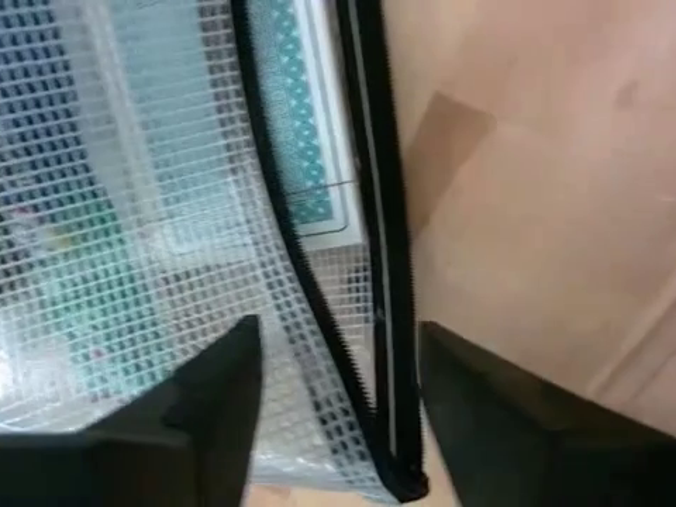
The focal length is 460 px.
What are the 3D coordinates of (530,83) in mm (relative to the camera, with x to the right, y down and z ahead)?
(55, -49, 137)

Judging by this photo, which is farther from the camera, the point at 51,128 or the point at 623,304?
the point at 623,304

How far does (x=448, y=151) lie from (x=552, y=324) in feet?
0.23

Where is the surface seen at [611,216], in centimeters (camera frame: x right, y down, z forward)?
(8.4, -1.2, 14.8)

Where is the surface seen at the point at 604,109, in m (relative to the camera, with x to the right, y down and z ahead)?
(0.077, -0.042, 0.138)

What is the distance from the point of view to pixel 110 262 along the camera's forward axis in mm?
133

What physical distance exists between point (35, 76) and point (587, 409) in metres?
0.14

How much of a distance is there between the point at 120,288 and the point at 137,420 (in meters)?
0.09

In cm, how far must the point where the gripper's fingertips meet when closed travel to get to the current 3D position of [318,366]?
2.9

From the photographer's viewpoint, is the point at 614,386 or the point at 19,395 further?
the point at 614,386

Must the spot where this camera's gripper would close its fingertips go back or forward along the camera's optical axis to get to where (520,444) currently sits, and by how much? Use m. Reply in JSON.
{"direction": "back", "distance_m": 0.045}

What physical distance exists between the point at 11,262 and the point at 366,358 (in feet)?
0.37

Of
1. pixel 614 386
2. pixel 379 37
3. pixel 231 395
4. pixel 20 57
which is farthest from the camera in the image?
pixel 614 386

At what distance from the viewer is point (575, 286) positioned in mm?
157

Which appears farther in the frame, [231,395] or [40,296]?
[40,296]

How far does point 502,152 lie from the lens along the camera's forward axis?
5.68 inches

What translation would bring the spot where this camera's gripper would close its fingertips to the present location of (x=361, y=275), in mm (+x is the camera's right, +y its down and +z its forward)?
(7, -13, 45)

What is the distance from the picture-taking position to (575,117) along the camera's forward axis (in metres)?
0.14

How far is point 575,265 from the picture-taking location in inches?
6.07

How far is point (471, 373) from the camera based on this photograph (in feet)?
0.26

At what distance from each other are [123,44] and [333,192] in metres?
0.07

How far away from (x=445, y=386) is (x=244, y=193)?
0.285 feet

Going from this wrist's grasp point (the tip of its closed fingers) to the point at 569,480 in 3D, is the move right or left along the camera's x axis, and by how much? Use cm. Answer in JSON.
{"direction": "right", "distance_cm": 2.7}

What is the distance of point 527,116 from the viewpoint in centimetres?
14.0

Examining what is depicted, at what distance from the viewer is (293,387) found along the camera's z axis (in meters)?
0.13

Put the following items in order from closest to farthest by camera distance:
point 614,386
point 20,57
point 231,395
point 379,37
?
1. point 231,395
2. point 20,57
3. point 379,37
4. point 614,386

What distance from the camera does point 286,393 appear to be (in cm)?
13.2
